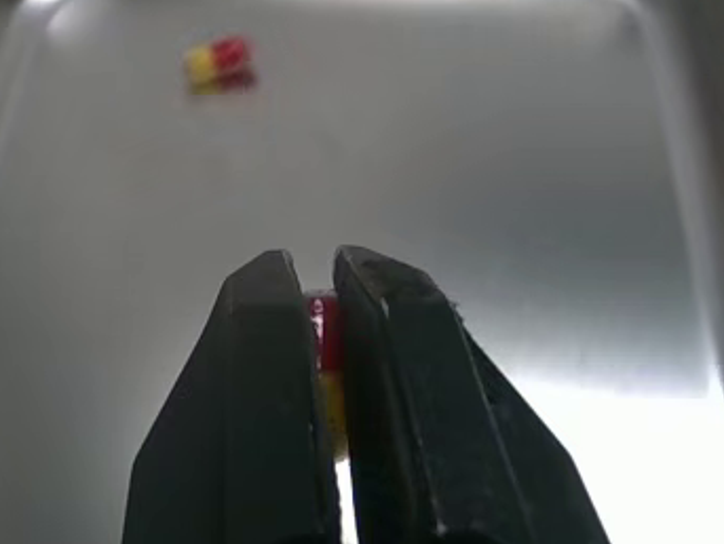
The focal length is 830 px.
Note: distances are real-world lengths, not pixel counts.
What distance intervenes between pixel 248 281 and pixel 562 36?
0.149 metres

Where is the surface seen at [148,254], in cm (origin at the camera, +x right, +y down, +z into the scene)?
(-4.6, -0.4, 17.9)

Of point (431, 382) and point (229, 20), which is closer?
point (431, 382)

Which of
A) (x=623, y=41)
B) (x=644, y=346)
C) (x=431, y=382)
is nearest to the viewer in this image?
(x=431, y=382)

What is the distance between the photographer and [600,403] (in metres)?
0.161

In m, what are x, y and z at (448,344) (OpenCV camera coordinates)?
(0.007, 0.006, 0.075)

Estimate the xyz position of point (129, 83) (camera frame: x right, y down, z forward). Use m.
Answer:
(-0.059, -0.048, 0.203)

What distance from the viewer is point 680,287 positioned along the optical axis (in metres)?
0.172

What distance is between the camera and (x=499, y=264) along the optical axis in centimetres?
17.6

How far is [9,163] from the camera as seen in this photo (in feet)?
0.628

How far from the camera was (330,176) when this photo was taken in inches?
7.41

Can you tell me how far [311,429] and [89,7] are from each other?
0.187 meters

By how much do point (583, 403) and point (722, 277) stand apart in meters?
0.037

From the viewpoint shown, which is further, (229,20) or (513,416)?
(229,20)

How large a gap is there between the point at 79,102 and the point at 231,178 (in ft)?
0.156

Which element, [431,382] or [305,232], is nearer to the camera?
[431,382]

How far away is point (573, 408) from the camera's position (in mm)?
160

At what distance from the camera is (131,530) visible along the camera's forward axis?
62 mm

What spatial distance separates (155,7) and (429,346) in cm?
17.3

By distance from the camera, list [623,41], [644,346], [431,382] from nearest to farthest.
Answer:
1. [431,382]
2. [644,346]
3. [623,41]

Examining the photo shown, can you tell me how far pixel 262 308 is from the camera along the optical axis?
79mm

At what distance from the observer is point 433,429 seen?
67 mm
